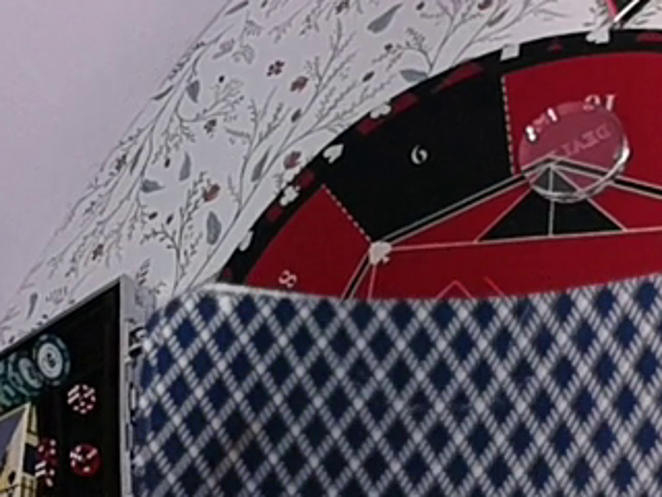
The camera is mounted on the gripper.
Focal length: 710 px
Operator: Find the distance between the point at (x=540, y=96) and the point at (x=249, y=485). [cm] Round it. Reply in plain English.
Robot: The 3D distance between the point at (x=540, y=96) and the point at (x=249, y=485) comes to 37 cm.
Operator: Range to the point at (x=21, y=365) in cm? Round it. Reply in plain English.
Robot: From the viewpoint of this photo, the point at (x=21, y=365) is 50 cm away.
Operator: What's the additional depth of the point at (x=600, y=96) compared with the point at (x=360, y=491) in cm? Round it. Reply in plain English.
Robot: The depth of the point at (x=600, y=96) exceeds that of the point at (x=360, y=491) by 31 cm.
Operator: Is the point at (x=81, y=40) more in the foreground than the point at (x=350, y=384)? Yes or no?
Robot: No
